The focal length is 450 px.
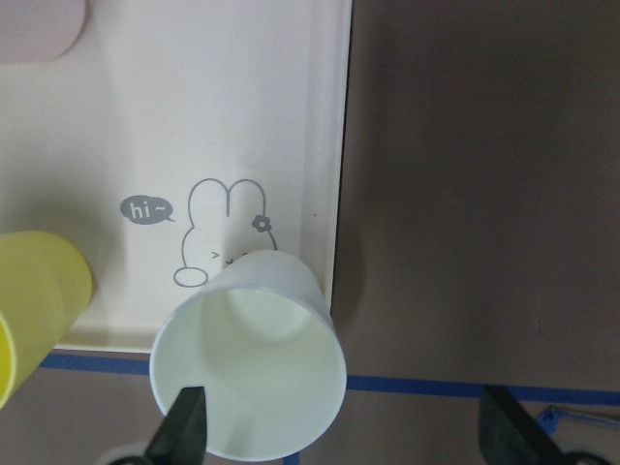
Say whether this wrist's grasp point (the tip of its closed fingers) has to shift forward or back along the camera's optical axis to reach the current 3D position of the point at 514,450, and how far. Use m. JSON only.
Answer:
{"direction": "back", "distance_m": 0.039}

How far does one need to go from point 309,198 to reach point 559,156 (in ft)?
0.44

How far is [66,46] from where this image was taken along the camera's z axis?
0.716 feet

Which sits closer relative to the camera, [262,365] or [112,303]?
[262,365]

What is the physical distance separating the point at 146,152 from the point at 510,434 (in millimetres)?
208

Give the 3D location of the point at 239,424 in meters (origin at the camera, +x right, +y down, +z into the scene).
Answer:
(-0.033, 0.086, 0.203)

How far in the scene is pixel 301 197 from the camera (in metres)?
0.24

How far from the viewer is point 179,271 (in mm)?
255

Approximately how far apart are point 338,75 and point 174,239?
0.12 metres

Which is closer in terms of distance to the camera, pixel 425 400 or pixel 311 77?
pixel 311 77

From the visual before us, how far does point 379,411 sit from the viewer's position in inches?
10.92

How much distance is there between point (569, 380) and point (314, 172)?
0.20 meters

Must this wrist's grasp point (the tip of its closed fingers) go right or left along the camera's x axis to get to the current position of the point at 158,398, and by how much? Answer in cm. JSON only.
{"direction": "left", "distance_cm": 7.4}

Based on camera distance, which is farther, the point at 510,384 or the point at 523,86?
the point at 510,384

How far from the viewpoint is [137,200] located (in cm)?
24.5

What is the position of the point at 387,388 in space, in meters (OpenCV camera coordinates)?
(0.046, 0.094, 0.273)

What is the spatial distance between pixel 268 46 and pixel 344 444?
238mm

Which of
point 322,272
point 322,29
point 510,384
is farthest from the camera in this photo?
point 510,384

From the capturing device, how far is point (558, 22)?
0.22 m

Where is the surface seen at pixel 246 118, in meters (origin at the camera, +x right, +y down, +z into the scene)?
(-0.034, -0.060, 0.234)

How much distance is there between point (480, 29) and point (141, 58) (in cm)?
17.0

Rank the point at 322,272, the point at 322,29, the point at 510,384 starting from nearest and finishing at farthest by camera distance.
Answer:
the point at 322,29, the point at 322,272, the point at 510,384

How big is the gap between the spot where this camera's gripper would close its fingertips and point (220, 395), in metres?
0.08

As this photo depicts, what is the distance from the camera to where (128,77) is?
0.23 metres

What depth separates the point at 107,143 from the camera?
237 mm

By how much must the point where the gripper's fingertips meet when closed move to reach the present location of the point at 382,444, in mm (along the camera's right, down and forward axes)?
(31, 75, 123)

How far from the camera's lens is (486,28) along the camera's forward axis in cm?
22.3
